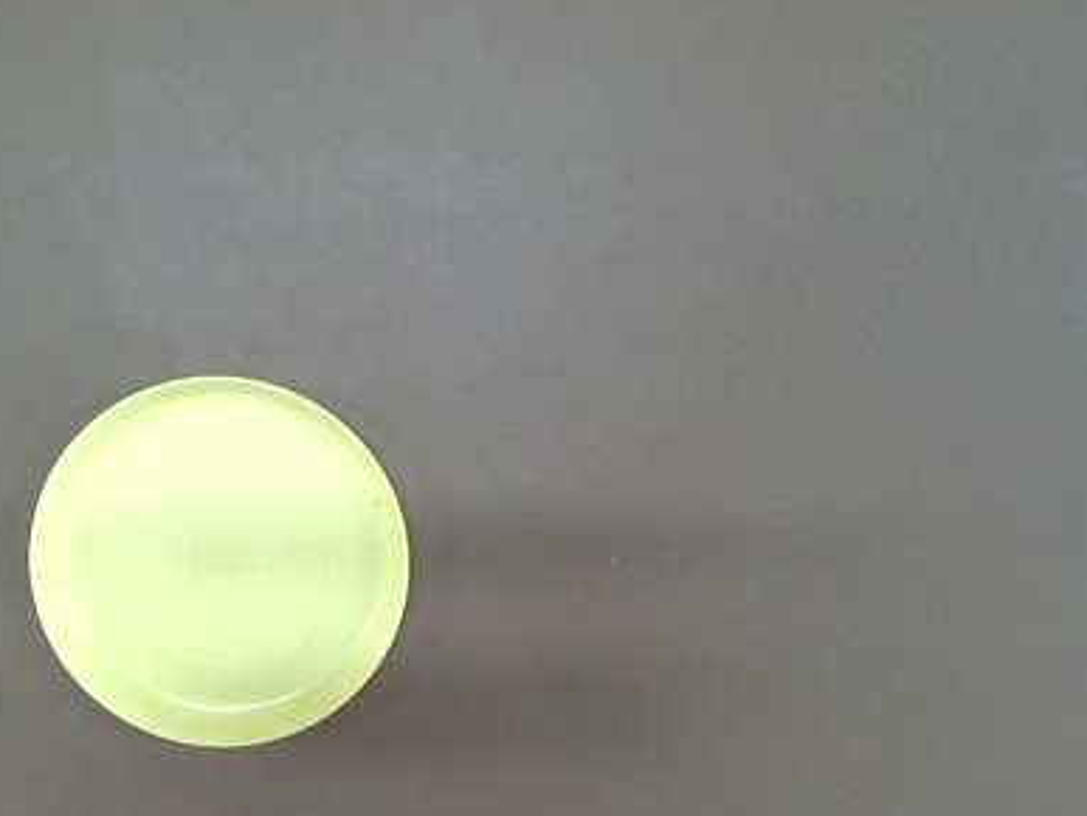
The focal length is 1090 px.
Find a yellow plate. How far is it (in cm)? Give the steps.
Position in the image: (221, 547)
Edge pixels: (29, 561), (406, 561)
Span in the image = 406 − 29 = 377 px
Actual span ≈ 18.6 cm
Distance = focal length × actual span / span in the image = 1090 × 18.6 / 377 = 53.8 cm
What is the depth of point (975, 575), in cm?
55.7
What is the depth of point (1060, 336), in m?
0.540
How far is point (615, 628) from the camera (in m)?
0.559
